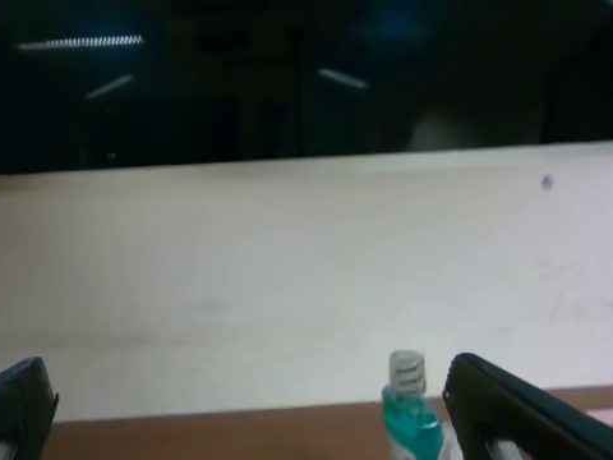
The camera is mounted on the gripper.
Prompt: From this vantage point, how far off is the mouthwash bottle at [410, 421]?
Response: 37.1cm.

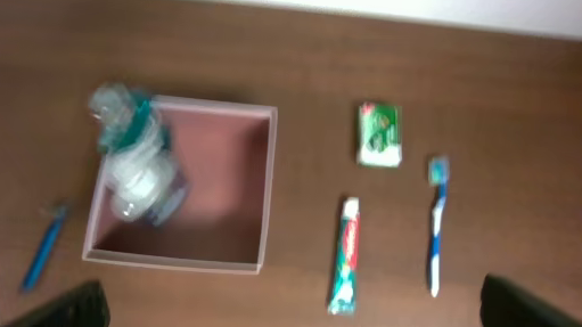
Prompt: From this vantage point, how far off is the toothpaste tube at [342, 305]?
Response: 48.2cm.

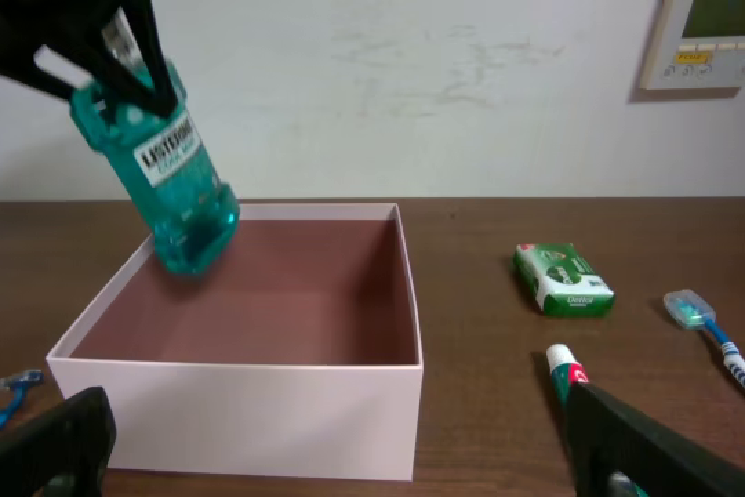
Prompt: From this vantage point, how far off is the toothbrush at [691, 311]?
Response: 36.6cm.

